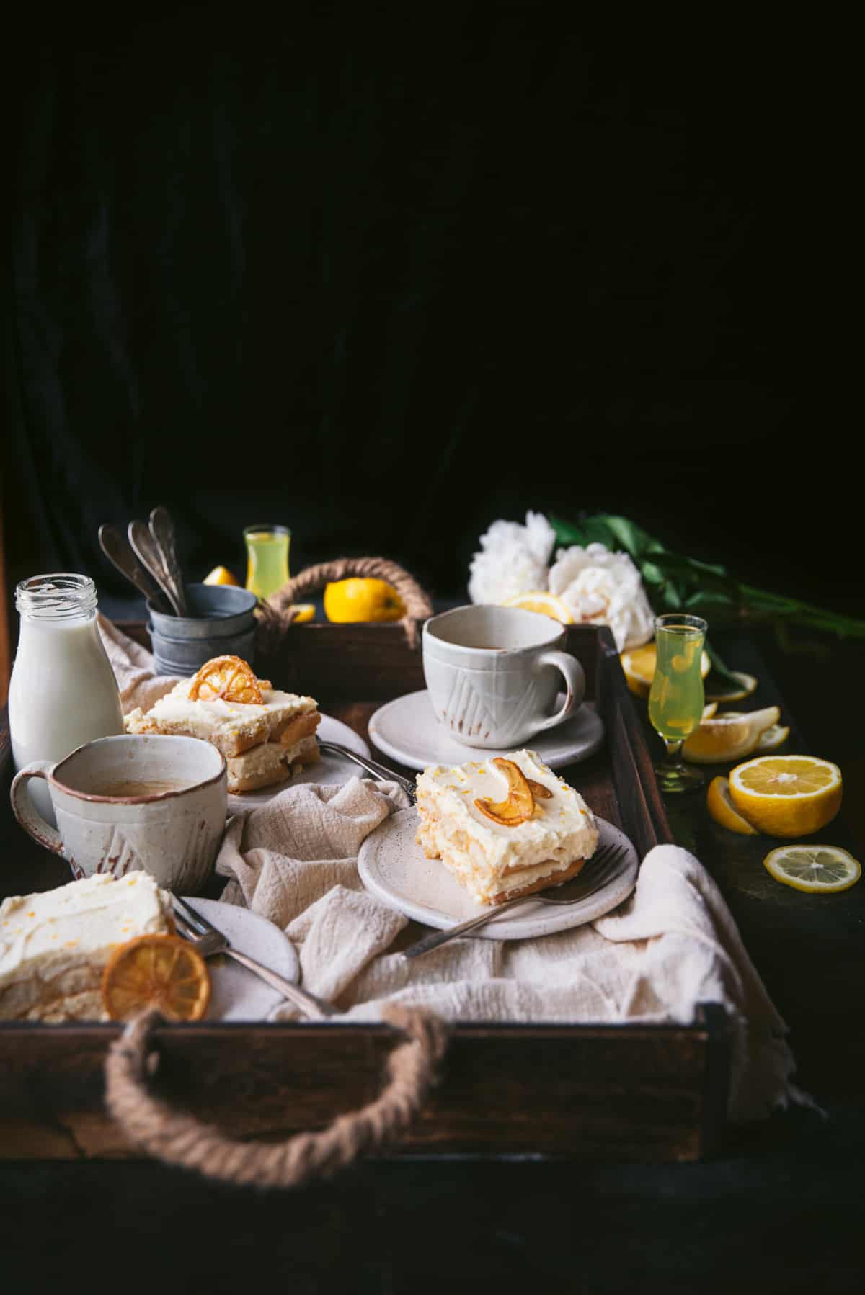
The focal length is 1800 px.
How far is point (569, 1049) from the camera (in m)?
0.812
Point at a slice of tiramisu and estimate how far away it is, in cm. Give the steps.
Position in the image: (238, 722)
Edge pixels: (130, 711), (316, 747)
Size in pixels = sqrt((316 - 130)^2 + (747 - 711)^2) = 189 px
Actual size: about 12.0 cm
Depth = focal length * actual size / size in pixels = 1800 * 12.0 / 189 = 114.3 cm
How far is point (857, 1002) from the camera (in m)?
0.974
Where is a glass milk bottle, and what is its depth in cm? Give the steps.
Position in the image: (58, 676)
Edge pixels: (53, 821), (64, 575)
Size in pixels = sqrt((64 - 53)^2 + (821 - 575)^2) = 246 px
Actual size: about 14.7 cm
Depth = focal length * actual size / size in pixels = 1800 * 14.7 / 246 = 107.6 cm
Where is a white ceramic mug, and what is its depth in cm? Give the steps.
Position in the image: (126, 814)
Edge pixels: (12, 799), (225, 812)
Size in pixels = sqrt((225 - 12)^2 + (812 - 799)^2) = 213 px
Actual size: about 11.6 cm
Depth = focal length * actual size / size in pixels = 1800 * 11.6 / 213 = 98.0 cm
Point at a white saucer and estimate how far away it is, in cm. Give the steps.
Position in the image: (454, 903)
Edge pixels: (358, 871), (626, 897)
Size in pixels = sqrt((626 - 358)^2 + (897 - 871)^2) = 269 px
Actual size: about 14.7 cm
Depth = focal length * actual size / size in pixels = 1800 * 14.7 / 269 = 98.4 cm
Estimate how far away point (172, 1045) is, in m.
0.808
